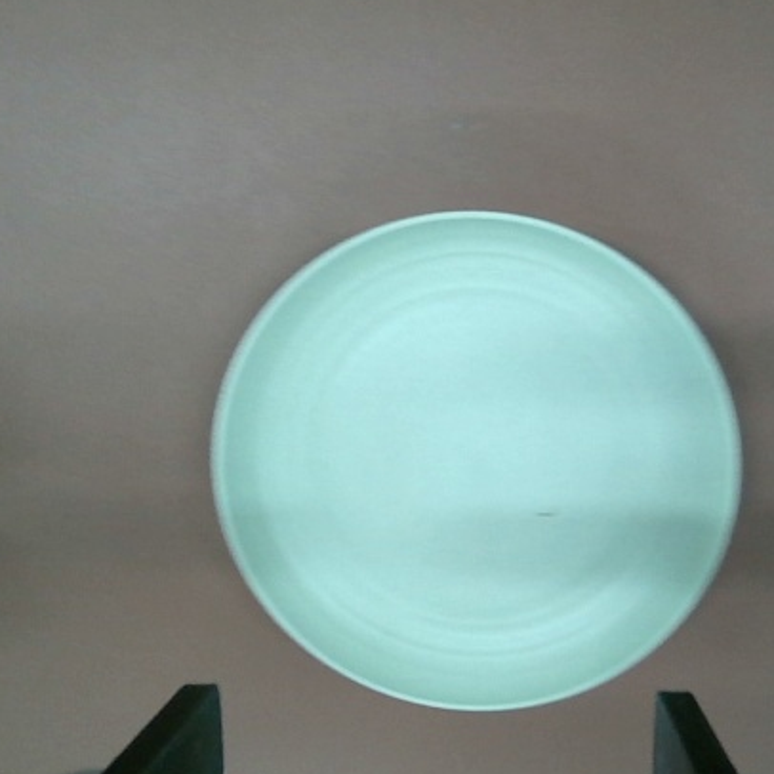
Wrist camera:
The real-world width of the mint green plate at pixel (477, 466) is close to 23cm.
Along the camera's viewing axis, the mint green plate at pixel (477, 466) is 34cm out.
